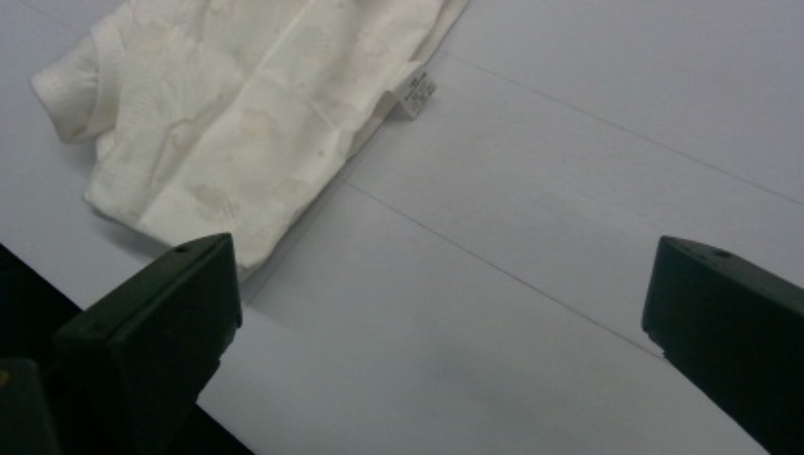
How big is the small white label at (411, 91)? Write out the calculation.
Physical size ≈ 2.0 cm
Opposite edges: (402, 107), (426, 70)
Size in the image = √((426 − 402)² + (107 − 70)²) = 44 px
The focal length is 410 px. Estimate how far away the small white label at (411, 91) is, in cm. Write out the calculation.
Depth = focal length × physical size / size in the image = 410 × 2.0 / 44 = 18.6 cm
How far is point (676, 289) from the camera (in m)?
0.08
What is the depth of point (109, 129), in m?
0.19
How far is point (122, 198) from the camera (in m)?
0.17
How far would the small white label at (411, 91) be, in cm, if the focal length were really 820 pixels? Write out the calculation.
Depth = focal length × physical size / size in the image = 820 × 2.0 / 44 = 37.3 cm
